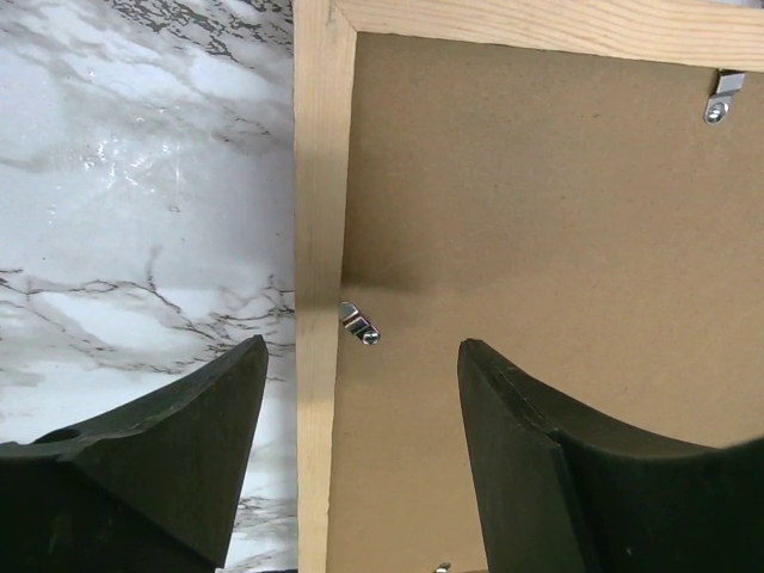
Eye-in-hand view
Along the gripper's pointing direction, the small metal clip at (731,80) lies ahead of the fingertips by 7 cm.
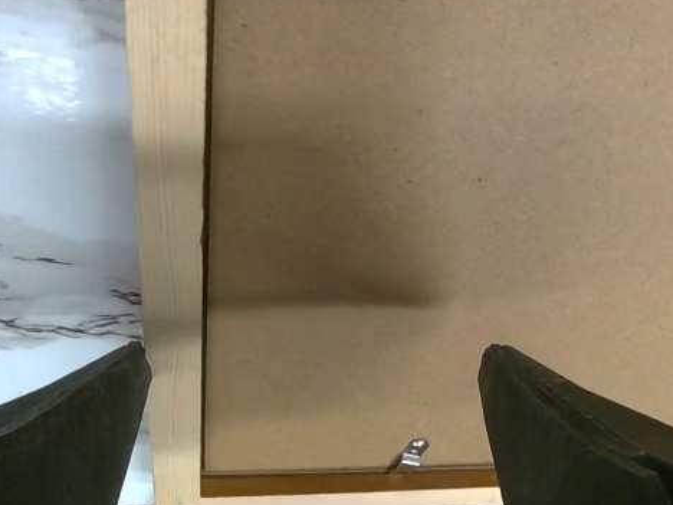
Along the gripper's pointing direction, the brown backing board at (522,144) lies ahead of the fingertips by 4 cm.
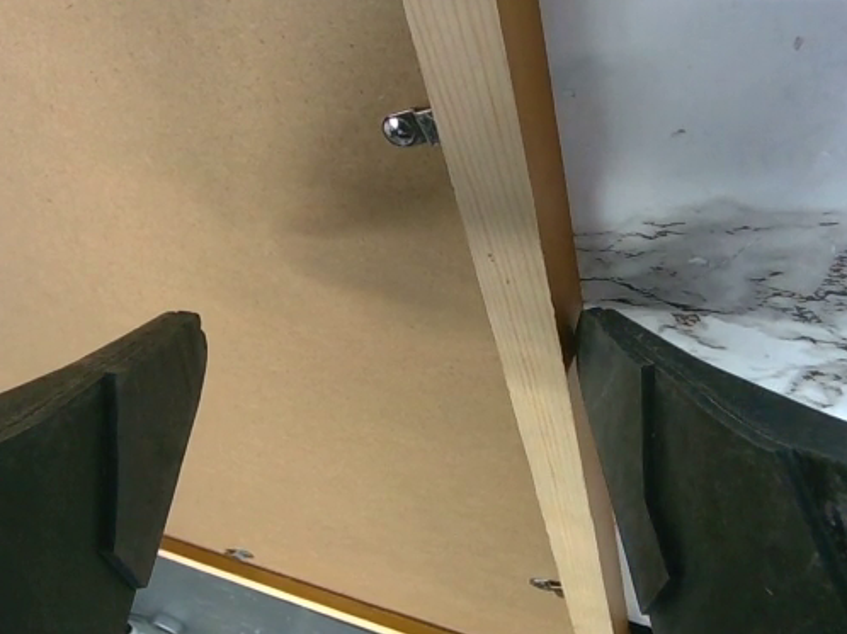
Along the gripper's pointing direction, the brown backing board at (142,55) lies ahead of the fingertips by 5 cm.
